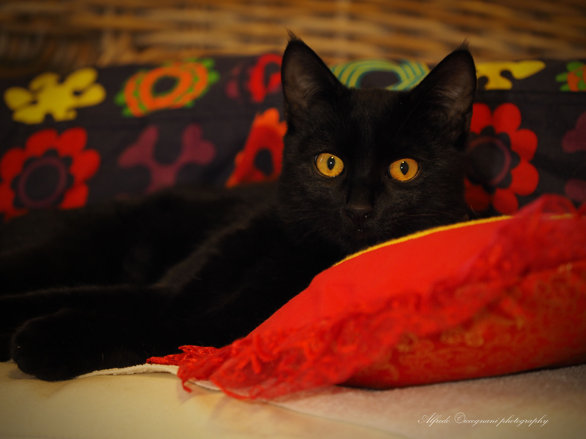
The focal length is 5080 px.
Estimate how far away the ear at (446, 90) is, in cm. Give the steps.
Endpoints: (468, 49), (415, 107)
True size ≈ 4.1 cm
Size in pixels = √((468 - 415)² + (107 - 49)²) = 79 px
Distance = focal length × true size / size in pixels = 5080 × 4.1 / 79 = 263.6 cm
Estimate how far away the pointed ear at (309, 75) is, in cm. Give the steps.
Endpoints: (293, 34), (293, 128)
True size ≈ 5.0 cm
Size in pixels = 128 - 34 = 94 px
Distance = focal length × true size / size in pixels = 5080 × 5.0 / 94 = 270.2 cm
